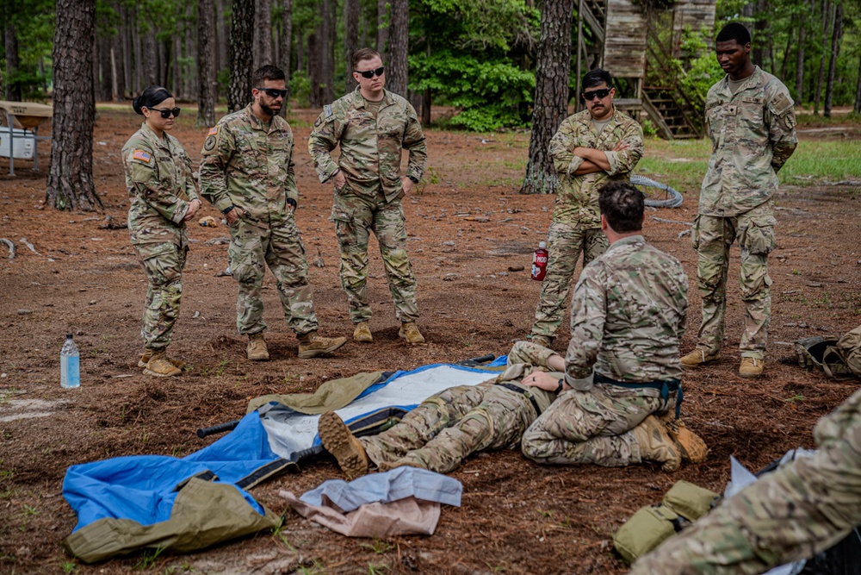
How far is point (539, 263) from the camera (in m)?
7.004
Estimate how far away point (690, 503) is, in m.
3.578
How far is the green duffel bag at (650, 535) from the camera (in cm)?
345.1
